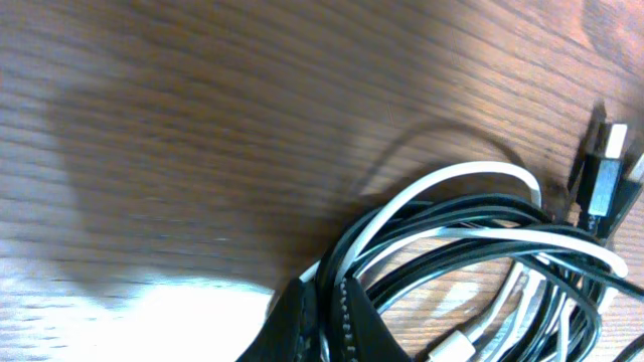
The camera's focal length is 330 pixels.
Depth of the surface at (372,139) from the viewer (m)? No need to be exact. Depth: 0.09m.
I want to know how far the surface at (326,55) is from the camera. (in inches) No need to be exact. It's roughly 3in from the lens.
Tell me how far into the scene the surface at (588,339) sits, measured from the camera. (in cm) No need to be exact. About 14cm from the camera.
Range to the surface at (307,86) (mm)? Close to 83mm.
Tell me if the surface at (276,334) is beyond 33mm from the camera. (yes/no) yes
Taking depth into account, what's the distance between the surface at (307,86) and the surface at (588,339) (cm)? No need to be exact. The distance is about 16cm.
